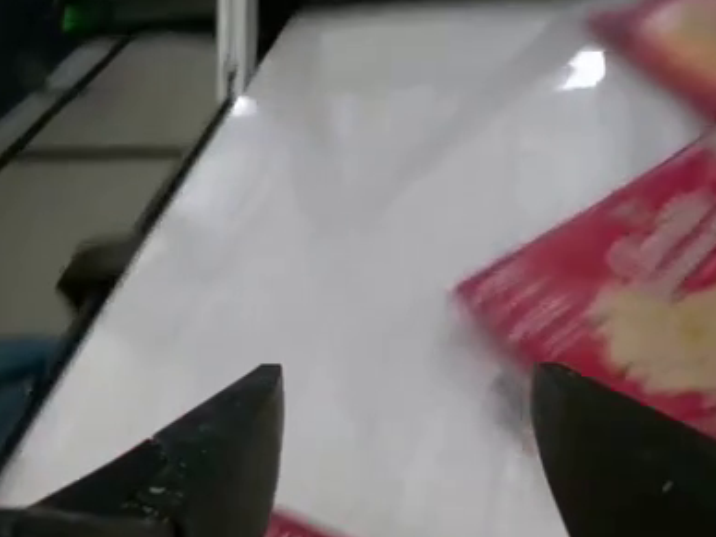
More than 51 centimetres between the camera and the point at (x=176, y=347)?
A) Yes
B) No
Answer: B
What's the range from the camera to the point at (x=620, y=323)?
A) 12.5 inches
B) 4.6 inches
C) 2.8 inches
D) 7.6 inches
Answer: D
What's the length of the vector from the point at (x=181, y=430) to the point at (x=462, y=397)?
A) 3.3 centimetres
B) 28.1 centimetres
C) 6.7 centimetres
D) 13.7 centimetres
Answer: D
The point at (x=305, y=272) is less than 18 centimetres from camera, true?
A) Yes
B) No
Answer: B
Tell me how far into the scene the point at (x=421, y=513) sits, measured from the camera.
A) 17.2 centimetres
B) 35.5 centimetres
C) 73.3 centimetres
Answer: A
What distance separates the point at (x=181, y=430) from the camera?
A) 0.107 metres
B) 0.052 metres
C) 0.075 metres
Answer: C
